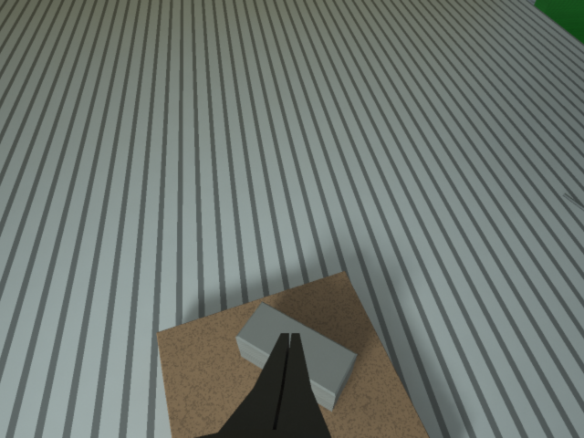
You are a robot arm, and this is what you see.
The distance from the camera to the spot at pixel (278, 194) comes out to 45.8cm.
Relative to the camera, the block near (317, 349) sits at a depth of 27.0cm.
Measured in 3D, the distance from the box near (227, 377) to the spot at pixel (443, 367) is 17.9cm.
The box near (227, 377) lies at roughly 29.8cm from the camera.
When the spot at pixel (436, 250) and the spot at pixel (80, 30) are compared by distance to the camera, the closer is the spot at pixel (436, 250).
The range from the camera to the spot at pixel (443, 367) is 32.7cm.
